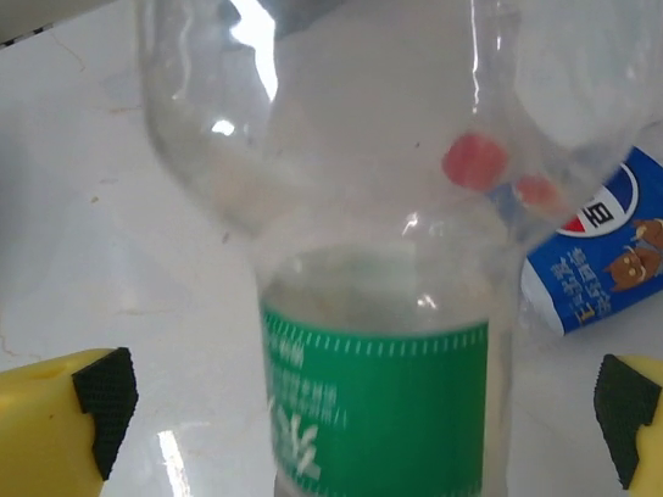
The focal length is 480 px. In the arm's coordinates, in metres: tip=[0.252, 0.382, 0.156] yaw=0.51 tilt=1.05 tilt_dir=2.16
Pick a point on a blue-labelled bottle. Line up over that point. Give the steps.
Blue-labelled bottle: pixel (617, 235)
Going straight down, the gripper lands at: (404, 453)
Offset right in the image ≈ 0.095 m
Offset up in the image ≈ 0.076 m
Image right, in the arm's axes = (cos(yaw), sin(yaw)) = (cos(0.51), sin(0.51)) = (0.873, 0.488)
Image up, in the arm's axes = (-sin(yaw), cos(yaw)) = (-0.488, 0.873)
Move = offset right · image right + offset up · image up = 0.095 · (0.873, 0.488) + 0.076 · (-0.488, 0.873) = (0.046, 0.113) m
New position = tip + move = (0.252, 0.382) + (0.046, 0.113) = (0.298, 0.495) m
Distance to move = √(0.046² + 0.113²) = 0.122 m
Lined up before moving (within 0.02 m)? 0.122 ≥ 0.02, so no
